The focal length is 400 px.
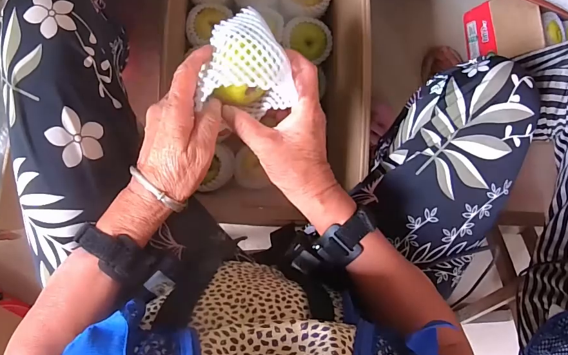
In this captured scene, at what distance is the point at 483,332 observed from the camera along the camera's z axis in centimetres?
103.0

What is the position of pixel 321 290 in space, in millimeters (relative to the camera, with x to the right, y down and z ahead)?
(38, 109, 371)

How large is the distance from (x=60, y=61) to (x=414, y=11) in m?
0.740

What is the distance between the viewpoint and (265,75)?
31.0 cm

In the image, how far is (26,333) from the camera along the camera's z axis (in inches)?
10.26

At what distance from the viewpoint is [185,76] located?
305 mm

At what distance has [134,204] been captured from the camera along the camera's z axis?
298 millimetres

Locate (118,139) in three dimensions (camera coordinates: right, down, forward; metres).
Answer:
(-0.143, -0.032, 0.322)

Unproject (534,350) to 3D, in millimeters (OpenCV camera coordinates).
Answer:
(393, 266, 476)

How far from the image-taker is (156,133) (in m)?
0.299

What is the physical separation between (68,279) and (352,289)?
0.252 m

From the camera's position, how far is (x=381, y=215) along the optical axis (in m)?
0.390

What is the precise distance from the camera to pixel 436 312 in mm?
332

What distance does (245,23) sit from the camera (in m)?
0.339

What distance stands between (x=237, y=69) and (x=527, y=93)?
283mm
